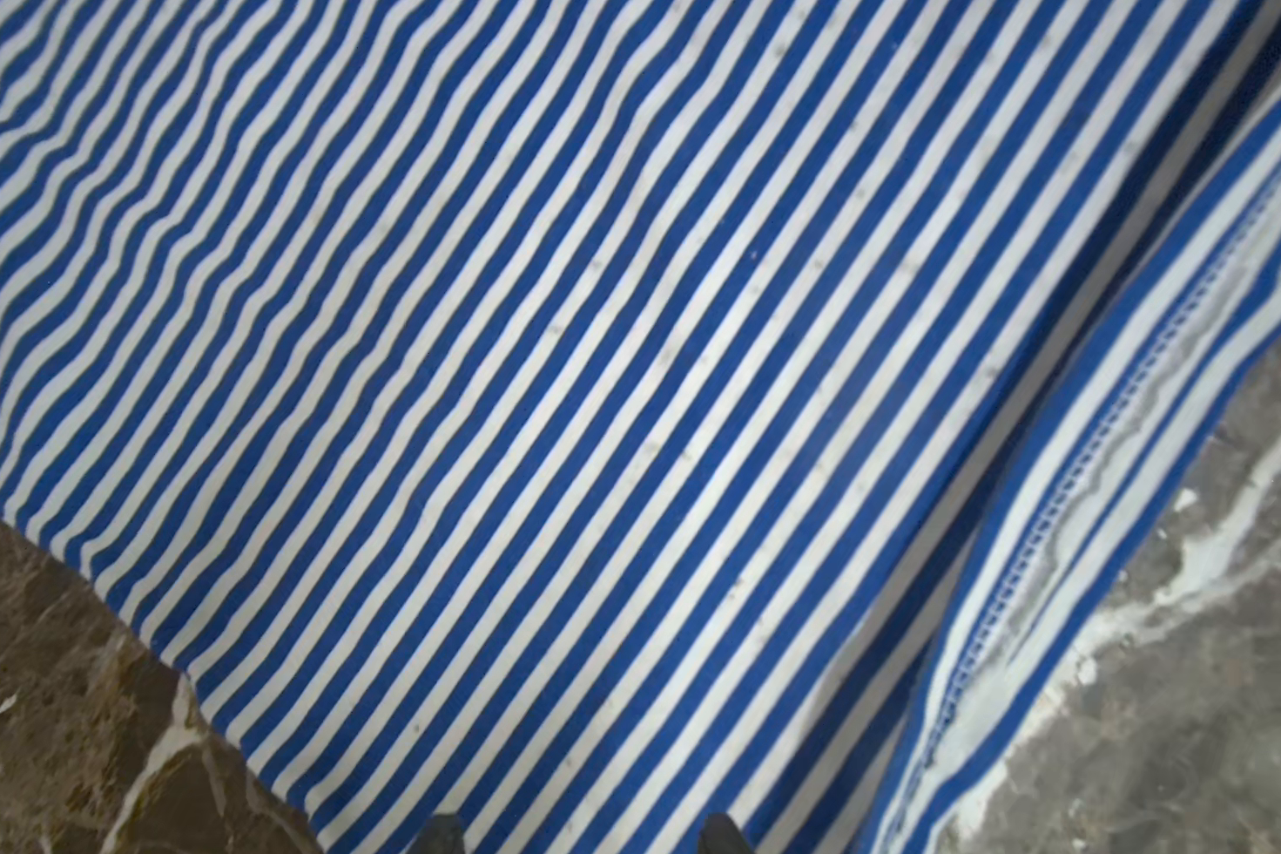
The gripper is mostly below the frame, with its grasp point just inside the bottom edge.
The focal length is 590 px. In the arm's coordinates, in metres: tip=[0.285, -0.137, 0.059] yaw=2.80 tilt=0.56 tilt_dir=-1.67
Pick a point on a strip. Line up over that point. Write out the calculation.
Strip: at (1062, 533)
Where the gripper would land: (610, 746)
Error right in the image ≈ 0.098 m
Error up in the image ≈ 0.047 m
Image right, in the arm's axes = (cos(yaw), sin(yaw)) = (cos(2.80), sin(2.80)) = (-0.942, 0.335)
Image up, in the arm's axes = (-sin(yaw), cos(yaw)) = (-0.335, -0.942)
Move = error right × image right + error up × image up = 0.098 × (-0.942, 0.335) + 0.047 × (-0.335, -0.942) = (-0.108, -0.011) m
Target = tip + move = (0.285, -0.137) + (-0.108, -0.011) = (0.177, -0.148) m
Length of the move = √((-0.108)² + (-0.011)²) = 0.109 m
Lined up before the move (within 0.02 m)? 0.109 ≥ 0.02, so no
